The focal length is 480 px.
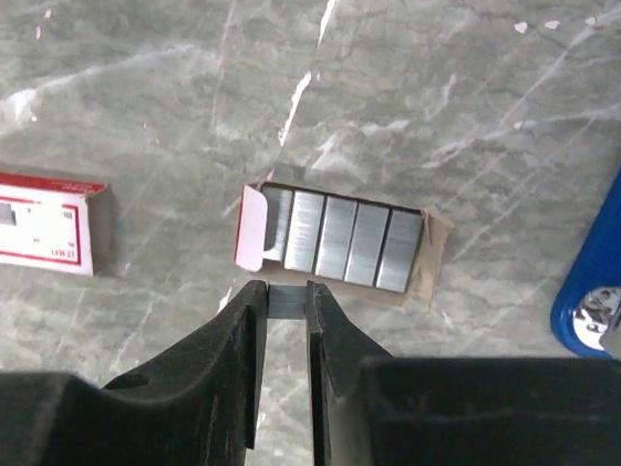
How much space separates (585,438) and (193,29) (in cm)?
19.6

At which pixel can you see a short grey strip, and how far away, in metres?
(285, 302), 0.155 metres

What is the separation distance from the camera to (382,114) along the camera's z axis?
191mm

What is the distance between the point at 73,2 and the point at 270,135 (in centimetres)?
9.5

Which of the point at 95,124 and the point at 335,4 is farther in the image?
the point at 95,124

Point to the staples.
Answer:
[342,245]

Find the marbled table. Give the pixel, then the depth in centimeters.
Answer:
[447, 70], 18.4 centimeters

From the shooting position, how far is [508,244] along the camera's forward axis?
20.1 centimetres

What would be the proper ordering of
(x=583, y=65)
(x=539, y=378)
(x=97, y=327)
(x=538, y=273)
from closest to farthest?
(x=539, y=378) < (x=583, y=65) < (x=538, y=273) < (x=97, y=327)

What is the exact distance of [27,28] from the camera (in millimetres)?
196

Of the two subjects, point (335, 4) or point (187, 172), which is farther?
point (187, 172)

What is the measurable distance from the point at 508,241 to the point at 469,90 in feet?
0.211

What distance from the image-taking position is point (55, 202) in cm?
20.0

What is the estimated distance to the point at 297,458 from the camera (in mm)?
243

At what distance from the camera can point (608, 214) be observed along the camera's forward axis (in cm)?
18.8

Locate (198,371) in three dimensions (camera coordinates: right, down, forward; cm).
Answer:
(-1.8, 2.3, 7.8)

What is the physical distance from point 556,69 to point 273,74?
0.107 m

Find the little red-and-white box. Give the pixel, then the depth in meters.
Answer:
[24,223], 0.204 meters

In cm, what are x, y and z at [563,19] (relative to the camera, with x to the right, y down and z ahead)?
(9.3, -7.8, 17.5)

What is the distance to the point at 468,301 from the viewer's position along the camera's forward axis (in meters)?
0.210

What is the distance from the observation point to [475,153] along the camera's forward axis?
0.192m
